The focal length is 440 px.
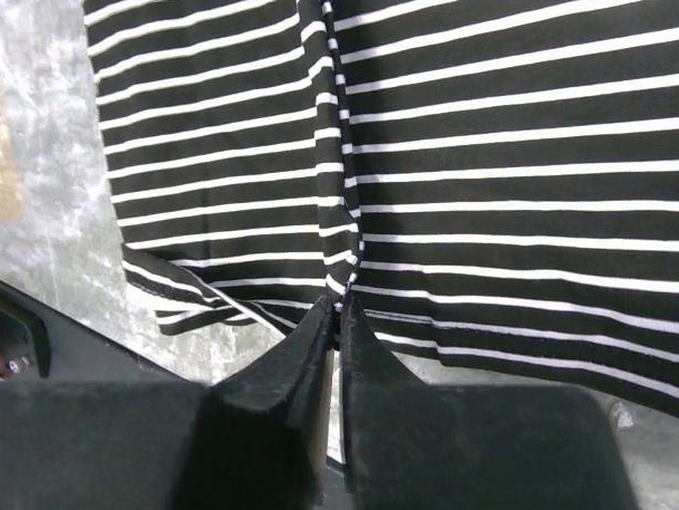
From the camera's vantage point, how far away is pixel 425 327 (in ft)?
0.51

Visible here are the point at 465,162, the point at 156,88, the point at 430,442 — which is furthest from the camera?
the point at 156,88

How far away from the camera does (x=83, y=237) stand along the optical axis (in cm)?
25.9

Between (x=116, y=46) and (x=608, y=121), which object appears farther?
(x=116, y=46)

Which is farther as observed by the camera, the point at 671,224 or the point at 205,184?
the point at 205,184

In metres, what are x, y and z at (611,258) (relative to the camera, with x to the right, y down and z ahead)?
(0.077, 0.001, 0.120)

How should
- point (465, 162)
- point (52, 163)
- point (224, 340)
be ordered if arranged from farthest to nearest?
1. point (52, 163)
2. point (224, 340)
3. point (465, 162)

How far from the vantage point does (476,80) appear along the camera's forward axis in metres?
0.12

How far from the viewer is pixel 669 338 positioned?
0.12 m

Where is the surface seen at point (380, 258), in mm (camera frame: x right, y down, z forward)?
(14, 1, 152)

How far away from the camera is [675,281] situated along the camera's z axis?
0.11m

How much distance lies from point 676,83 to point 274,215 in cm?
12.6

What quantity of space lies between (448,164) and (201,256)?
0.343ft

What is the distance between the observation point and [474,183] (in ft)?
0.43

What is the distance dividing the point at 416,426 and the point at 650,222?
0.11 meters

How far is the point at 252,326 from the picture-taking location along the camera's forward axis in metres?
0.20

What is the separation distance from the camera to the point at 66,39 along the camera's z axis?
215 millimetres

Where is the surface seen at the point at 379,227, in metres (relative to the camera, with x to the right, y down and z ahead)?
(0.014, -0.009, 0.149)

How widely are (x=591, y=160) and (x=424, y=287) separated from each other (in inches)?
2.51

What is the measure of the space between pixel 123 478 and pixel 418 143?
0.12 metres

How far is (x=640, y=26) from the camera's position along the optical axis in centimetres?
10.2

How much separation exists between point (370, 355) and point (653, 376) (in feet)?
0.29

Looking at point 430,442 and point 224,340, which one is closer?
point 430,442
